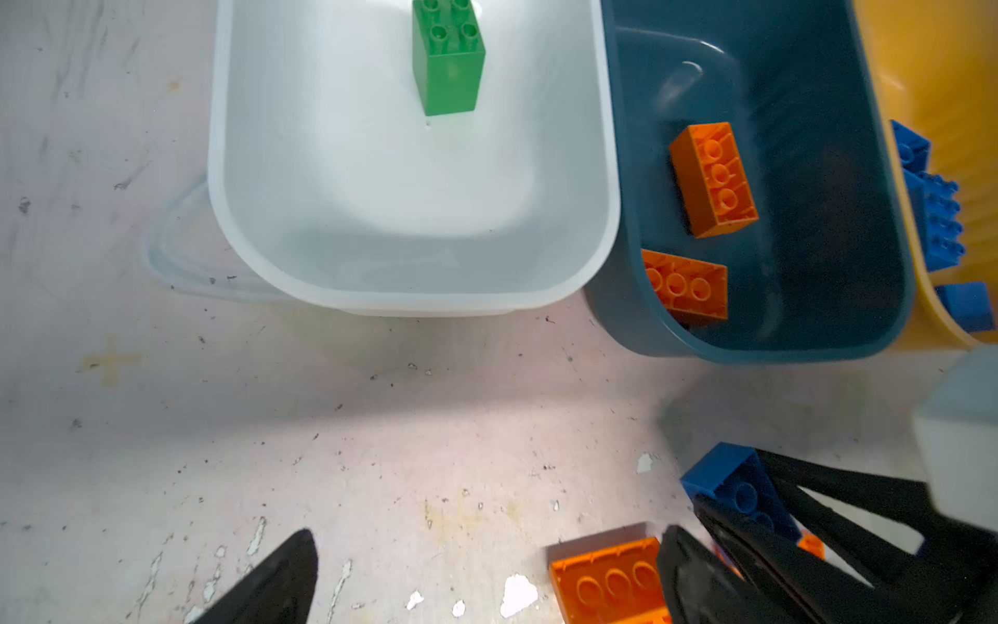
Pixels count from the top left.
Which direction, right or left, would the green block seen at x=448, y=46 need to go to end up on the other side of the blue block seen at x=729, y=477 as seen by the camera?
Right
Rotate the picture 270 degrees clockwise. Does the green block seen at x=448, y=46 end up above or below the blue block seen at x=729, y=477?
Below
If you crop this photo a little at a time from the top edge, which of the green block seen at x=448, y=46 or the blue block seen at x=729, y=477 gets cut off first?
The green block
